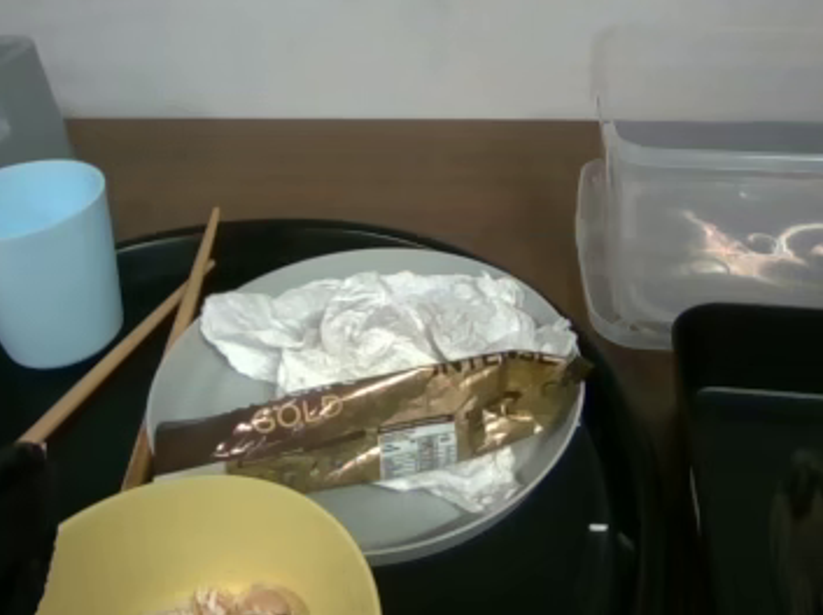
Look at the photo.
1. In which direction, right or left, would the yellow bowl @ (222, 532) travel across the frame if it were brought toward the middle?
Right
2. Would turning the camera to the right make the yellow bowl @ (222, 532) drift toward the edge of the frame?
Yes
